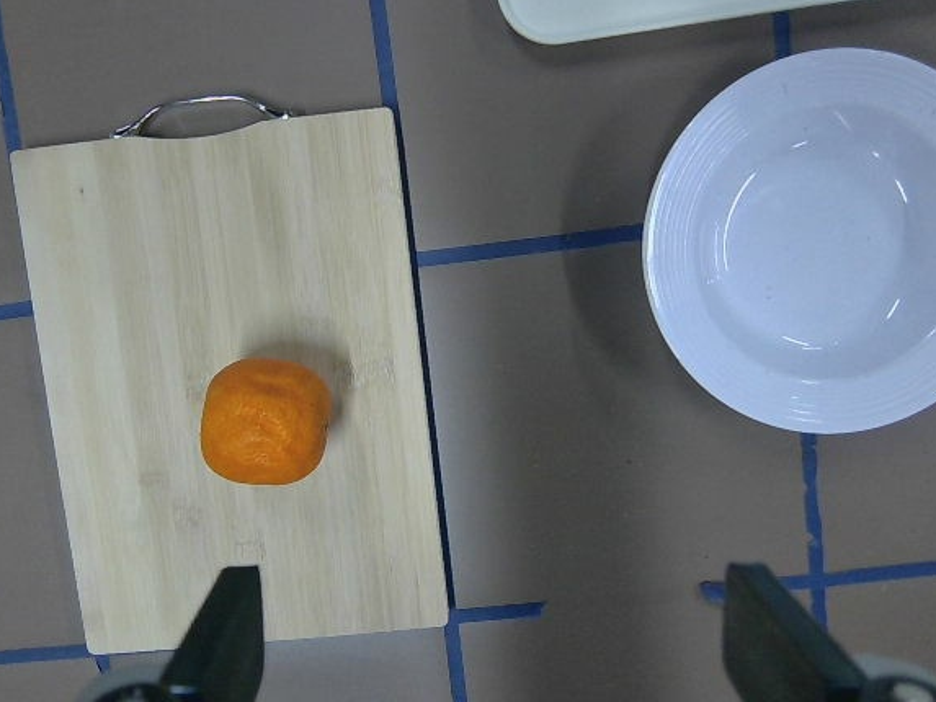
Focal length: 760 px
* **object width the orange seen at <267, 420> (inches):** 2.7
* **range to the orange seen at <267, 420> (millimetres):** 414
